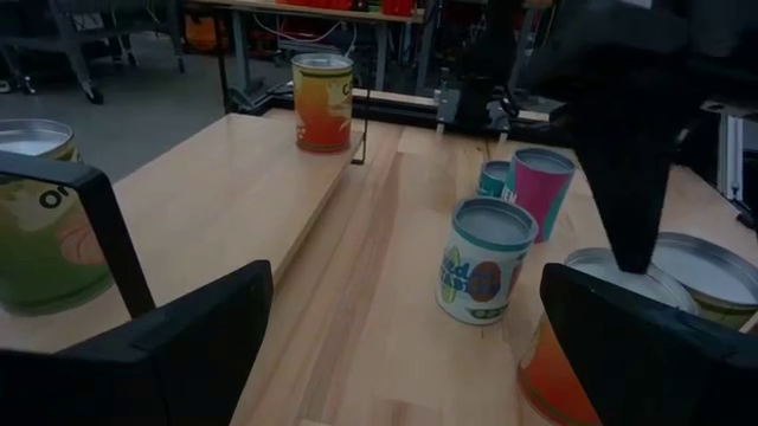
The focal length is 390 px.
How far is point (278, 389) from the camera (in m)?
0.251
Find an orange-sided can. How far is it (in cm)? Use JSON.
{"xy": [322, 70], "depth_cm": 39.8}
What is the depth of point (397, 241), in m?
0.393
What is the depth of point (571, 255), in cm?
23.0
